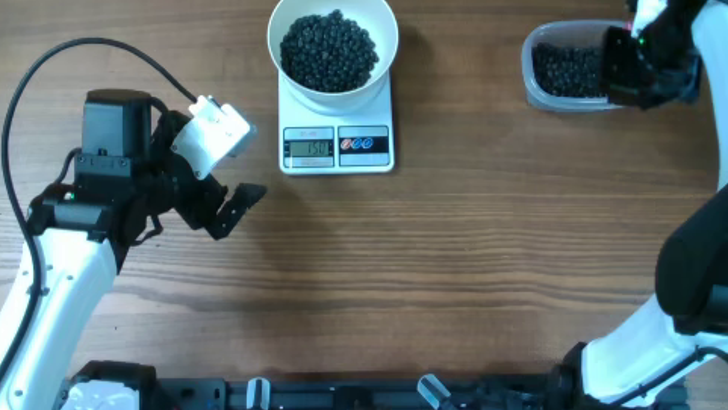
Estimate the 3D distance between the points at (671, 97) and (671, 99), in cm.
0.2
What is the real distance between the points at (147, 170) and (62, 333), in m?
0.207
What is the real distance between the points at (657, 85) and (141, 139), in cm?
51.2
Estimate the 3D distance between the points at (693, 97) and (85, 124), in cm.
59.7
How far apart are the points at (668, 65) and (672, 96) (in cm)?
5.2
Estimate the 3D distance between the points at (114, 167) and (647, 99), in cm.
54.4
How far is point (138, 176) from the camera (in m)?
0.653
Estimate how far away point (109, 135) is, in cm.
60.6
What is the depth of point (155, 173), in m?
0.683
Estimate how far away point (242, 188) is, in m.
0.722
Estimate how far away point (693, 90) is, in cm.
70.9
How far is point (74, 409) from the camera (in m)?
0.613
